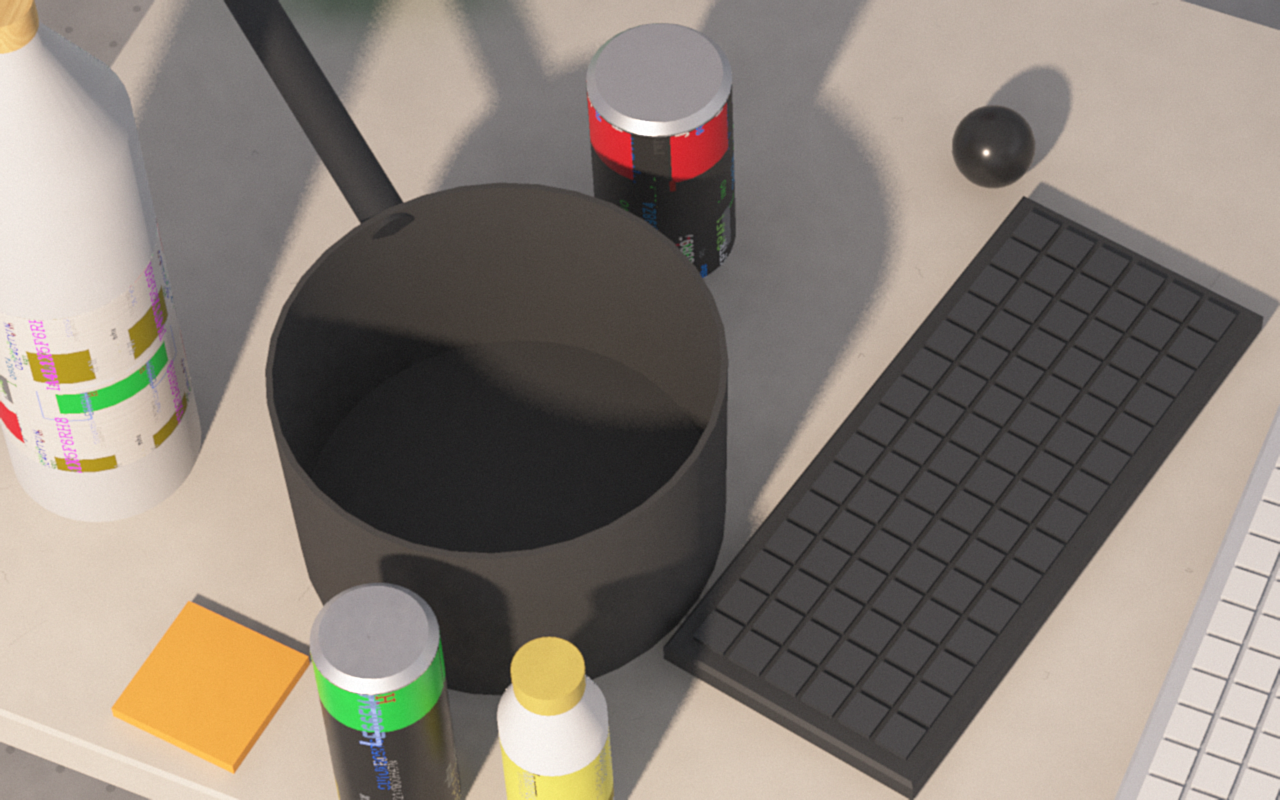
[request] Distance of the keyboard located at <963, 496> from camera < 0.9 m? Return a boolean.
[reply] False
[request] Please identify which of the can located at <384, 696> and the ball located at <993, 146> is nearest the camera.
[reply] the can
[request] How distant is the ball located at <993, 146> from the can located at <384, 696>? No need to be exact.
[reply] 0.4 m or so.
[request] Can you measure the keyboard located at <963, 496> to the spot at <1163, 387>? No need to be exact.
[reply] Straight line: 0.1 m.
